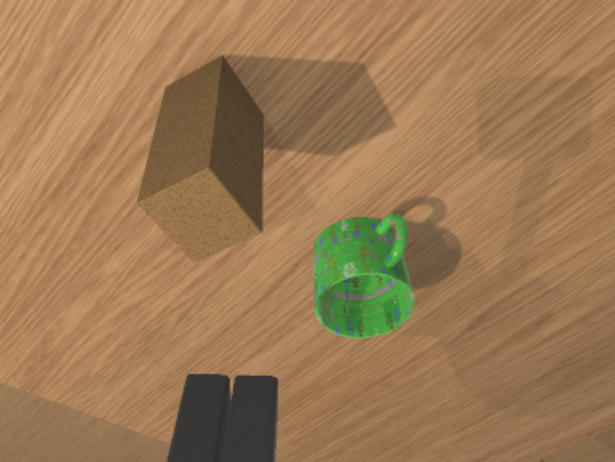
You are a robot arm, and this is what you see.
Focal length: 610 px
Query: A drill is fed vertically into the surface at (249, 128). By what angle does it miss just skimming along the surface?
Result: 0 deg
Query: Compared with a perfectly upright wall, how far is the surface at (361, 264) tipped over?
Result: 0 deg
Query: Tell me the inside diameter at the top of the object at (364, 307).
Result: 83 millimetres
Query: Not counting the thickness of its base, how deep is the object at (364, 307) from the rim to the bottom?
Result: 72 millimetres
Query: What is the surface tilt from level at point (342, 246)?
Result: 87 deg
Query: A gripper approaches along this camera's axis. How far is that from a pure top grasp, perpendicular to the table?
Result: 43 deg
